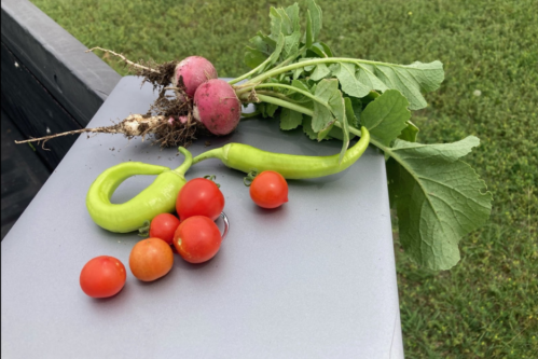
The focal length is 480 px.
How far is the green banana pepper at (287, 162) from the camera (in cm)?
45.5
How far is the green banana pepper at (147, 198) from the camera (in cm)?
41.9
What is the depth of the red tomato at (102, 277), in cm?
35.5
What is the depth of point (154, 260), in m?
0.36
